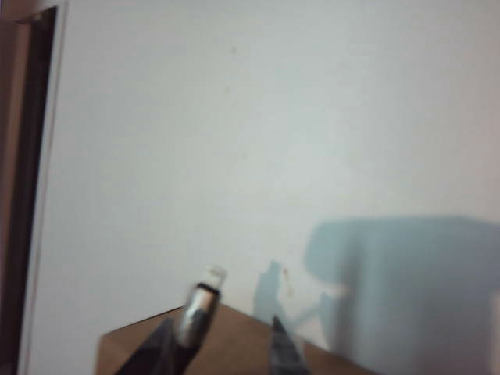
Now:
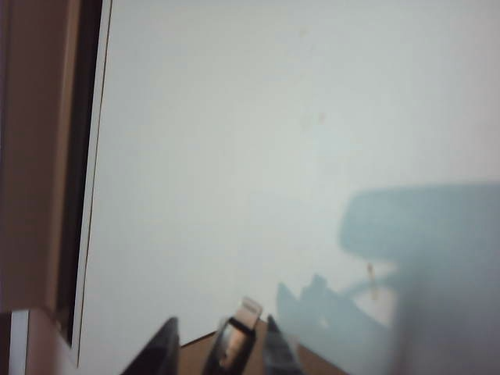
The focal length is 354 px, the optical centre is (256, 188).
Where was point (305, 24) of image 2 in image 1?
[225, 92]
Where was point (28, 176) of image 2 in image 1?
out of view
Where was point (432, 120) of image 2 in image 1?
[315, 161]
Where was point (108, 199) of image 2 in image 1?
[57, 244]
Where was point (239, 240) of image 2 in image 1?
[184, 266]
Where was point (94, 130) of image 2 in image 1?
[42, 180]
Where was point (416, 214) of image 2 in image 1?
[312, 228]
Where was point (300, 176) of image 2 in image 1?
[230, 207]
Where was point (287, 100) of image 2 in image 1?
[216, 149]
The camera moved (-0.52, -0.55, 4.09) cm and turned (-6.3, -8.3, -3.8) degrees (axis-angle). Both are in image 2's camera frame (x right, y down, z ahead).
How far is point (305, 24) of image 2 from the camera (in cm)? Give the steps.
Match in image 1: (225, 92)
Lens distortion: small
Corrected for the turn = (225, 92) rotated by (6.3, 8.3, 3.8) degrees = (284, 49)
Shift in y = 49 - 24 = 25 px
Pixels from centre = 49 - 188 = -139 px
Depth = (focal length * move down - pixels from centre * move ahead) / shift = (354 * (-0.55) - (-139) * 4.09) / 25 = (-194.7 - (-568.51)) / 25 = 373.81 / 25 = 15.0 cm
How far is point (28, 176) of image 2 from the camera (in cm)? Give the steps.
Match in image 1: out of view, so can't triangulate
Estimated depth ~ 36.3 cm
